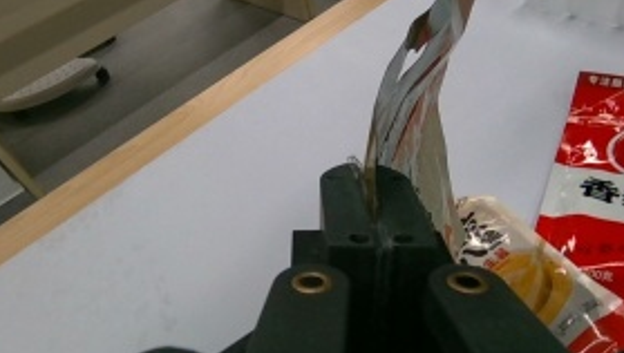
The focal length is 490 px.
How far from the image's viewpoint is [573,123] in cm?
40.7

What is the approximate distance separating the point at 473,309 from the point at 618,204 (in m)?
0.33

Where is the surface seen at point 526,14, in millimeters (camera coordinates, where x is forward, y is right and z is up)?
(541, 241, 182)

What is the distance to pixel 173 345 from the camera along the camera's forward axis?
34.5cm

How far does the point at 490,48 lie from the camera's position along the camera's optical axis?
51.1cm

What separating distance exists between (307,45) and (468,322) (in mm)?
595

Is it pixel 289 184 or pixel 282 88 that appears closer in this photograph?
pixel 289 184

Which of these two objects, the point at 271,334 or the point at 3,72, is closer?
the point at 271,334

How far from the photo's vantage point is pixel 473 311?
0.213 ft

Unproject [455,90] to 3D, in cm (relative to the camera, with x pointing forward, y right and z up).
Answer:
(47.6, 14.0, 8.5)

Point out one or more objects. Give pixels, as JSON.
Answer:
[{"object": "pouch", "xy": [412, 99]}]

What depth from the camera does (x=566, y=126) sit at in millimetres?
406

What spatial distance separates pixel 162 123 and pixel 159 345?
0.995 feet

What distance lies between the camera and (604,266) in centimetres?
29.6

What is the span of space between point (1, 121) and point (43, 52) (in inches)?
27.25

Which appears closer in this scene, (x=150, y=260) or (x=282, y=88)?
(x=150, y=260)

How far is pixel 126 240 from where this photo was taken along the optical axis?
42.8 cm

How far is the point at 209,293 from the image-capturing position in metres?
0.37
